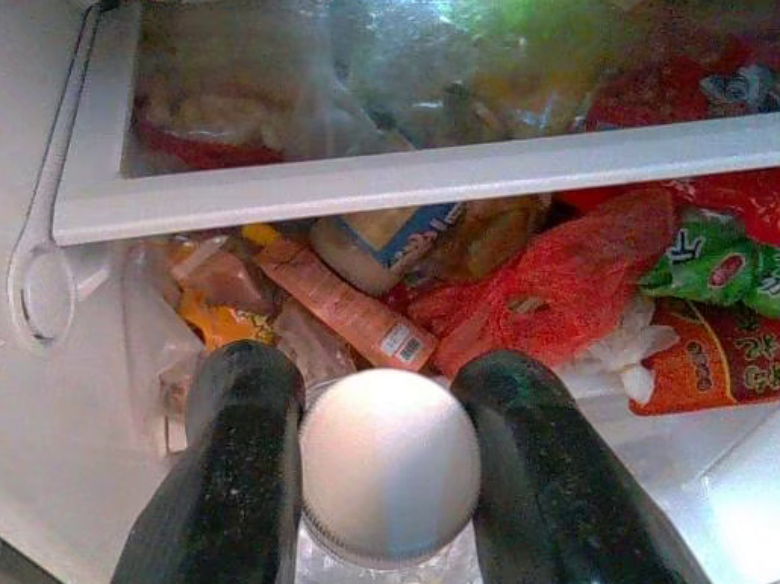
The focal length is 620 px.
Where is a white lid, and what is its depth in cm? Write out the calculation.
Position in the image: (391, 459)
Endpoints: (385, 369), (396, 564)
Size in the image = √((396 - 385)² + (564 - 369)²) = 195 px
Physical size ≈ 2.7 cm
Distance = focal length · physical size / size in the image = 620 · 2.7 / 195 = 8.6 cm
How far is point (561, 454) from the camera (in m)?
0.069
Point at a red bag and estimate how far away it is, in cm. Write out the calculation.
Position in the image: (567, 289)
Endpoints: (434, 359), (671, 237)
Size in the image = √((671 - 434)² + (359 - 237)²) = 267 px
Physical size ≈ 18.3 cm
Distance = focal length · physical size / size in the image = 620 · 18.3 / 267 = 42.5 cm
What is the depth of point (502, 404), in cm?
8.3
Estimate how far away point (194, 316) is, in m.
0.416
